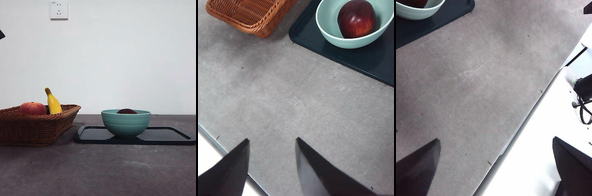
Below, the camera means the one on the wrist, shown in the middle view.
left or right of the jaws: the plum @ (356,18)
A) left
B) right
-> B)
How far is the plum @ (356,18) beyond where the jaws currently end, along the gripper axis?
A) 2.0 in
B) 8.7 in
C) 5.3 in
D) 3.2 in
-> B)
